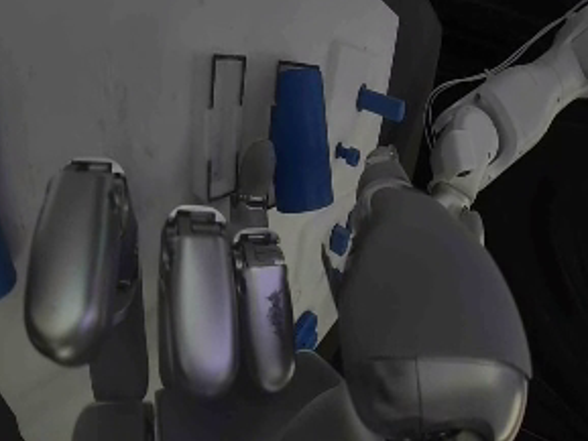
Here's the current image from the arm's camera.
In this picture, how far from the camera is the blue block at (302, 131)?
14.1 cm

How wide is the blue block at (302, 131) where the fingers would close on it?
3.0 cm

